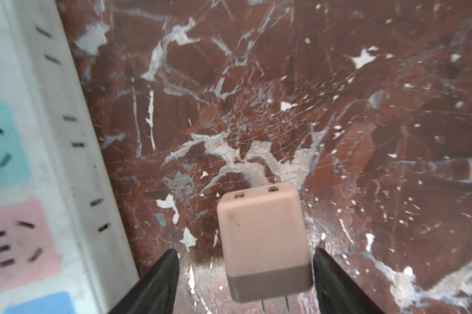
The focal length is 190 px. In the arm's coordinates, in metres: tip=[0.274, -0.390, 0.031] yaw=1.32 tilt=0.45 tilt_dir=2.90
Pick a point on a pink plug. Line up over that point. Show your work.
Pink plug: pixel (261, 235)
Going straight down, the gripper lands at: (244, 262)
Gap right in the picture: about 0.008 m
Gap up in the picture: about 0.013 m
Picture right, in the arm's axes = (cos(yaw), sin(yaw)) = (cos(1.32), sin(1.32)) = (0.248, 0.969)
Picture up, in the arm's axes = (-sin(yaw), cos(yaw)) = (-0.969, 0.248)
Move = gap right * picture right + gap up * picture up = 0.008 * (0.248, 0.969) + 0.013 * (-0.969, 0.248) = (-0.011, 0.011) m
Goal = tip + move = (0.274, -0.390) + (-0.011, 0.011) = (0.263, -0.379) m
Length of the move = sqrt((-0.011)^2 + 0.011^2) = 0.016 m
Already lined up (within 0.02 m)? 0.016 < 0.02, so yes
